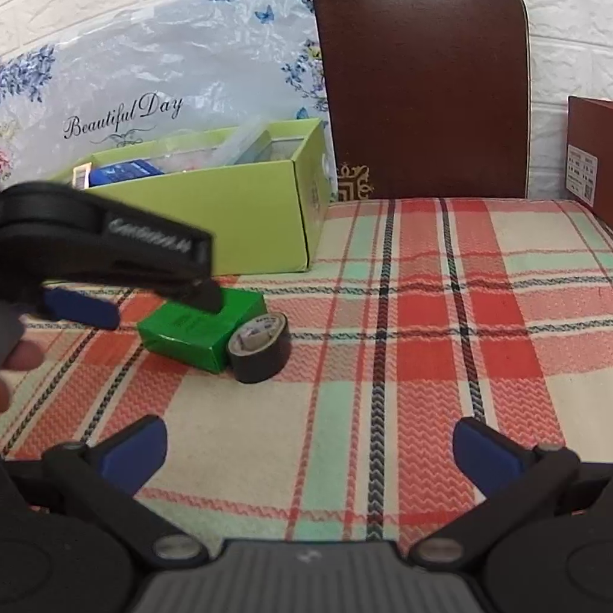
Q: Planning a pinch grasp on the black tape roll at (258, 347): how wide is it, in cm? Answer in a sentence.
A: Measured across, the black tape roll at (258, 347) comes to 3.7cm.
